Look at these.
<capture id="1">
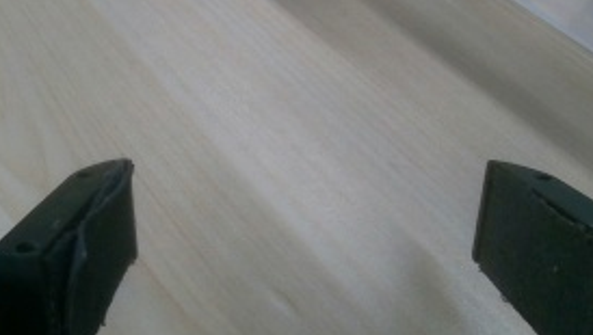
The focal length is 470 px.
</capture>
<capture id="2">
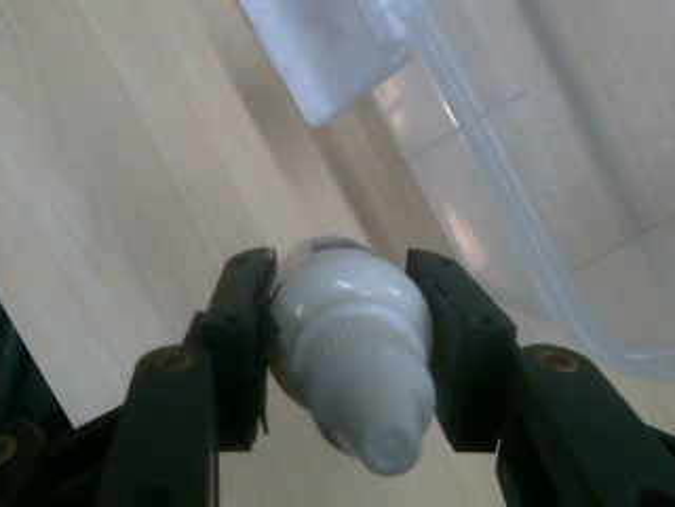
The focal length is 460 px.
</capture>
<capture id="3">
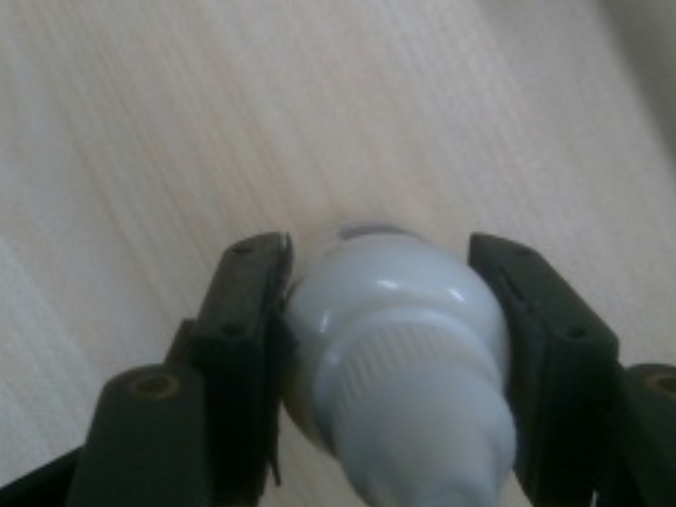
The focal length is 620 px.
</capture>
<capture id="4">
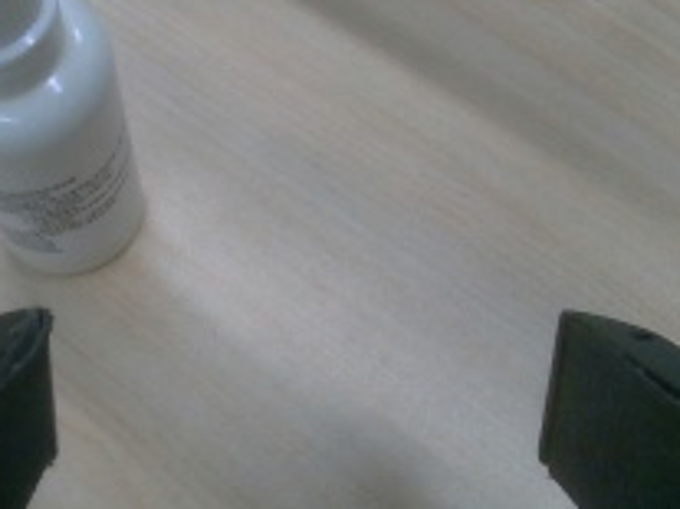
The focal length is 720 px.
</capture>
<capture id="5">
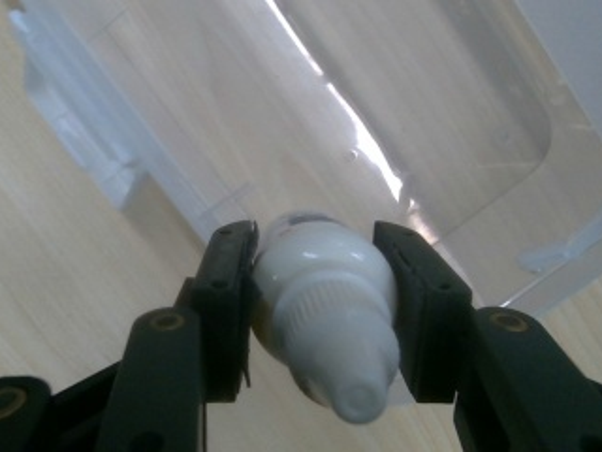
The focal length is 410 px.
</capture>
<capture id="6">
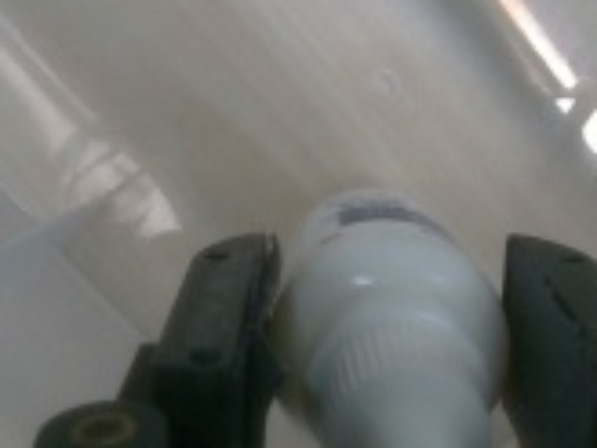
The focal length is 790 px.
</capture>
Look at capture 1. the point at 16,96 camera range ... 6 inches
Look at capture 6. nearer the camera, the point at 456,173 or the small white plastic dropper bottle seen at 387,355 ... The small white plastic dropper bottle seen at 387,355
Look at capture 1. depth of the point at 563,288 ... 3 inches
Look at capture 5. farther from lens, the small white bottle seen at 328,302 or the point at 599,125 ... The point at 599,125
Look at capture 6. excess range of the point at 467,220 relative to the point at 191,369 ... 3 inches
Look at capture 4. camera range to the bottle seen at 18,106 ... 3 inches
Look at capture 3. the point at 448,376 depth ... 3 inches
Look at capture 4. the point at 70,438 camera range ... 5 inches
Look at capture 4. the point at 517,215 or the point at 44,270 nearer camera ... The point at 44,270
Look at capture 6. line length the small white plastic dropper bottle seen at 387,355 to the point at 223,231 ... 3 inches
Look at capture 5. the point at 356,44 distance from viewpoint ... 9 inches
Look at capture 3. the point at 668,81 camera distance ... 5 inches
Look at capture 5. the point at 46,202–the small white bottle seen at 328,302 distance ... 9 inches
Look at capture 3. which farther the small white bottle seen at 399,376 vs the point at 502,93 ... The point at 502,93
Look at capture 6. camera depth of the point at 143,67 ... 6 inches
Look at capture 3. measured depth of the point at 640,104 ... 5 inches
